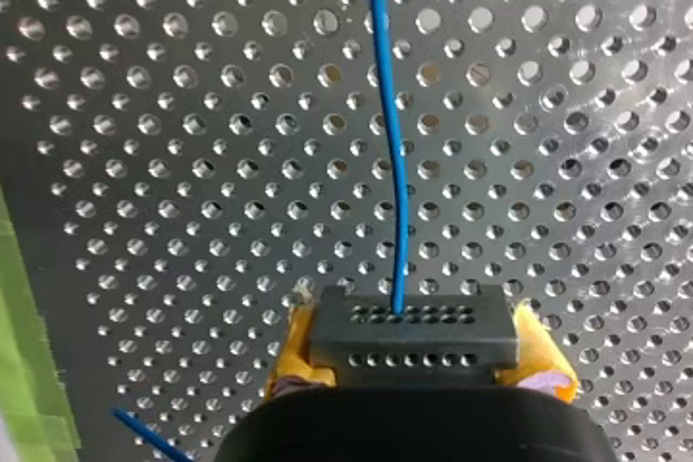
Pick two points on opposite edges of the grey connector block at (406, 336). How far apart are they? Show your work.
Physical size ≈ 4.1 cm
Edges: (310, 337), (514, 335)
Size in pixels = √((514 - 310)² + (337 - 335)²) = 204 px
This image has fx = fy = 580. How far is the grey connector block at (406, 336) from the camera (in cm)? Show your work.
Depth = focal length · physical size / size in pixels = 580 · 4.1 / 204 = 11.7 cm
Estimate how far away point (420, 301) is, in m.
0.125
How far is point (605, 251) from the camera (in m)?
0.270
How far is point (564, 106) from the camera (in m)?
0.236
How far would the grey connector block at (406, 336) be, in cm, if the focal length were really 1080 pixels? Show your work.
Depth = focal length · physical size / size in pixels = 1080 · 4.1 / 204 = 21.7 cm
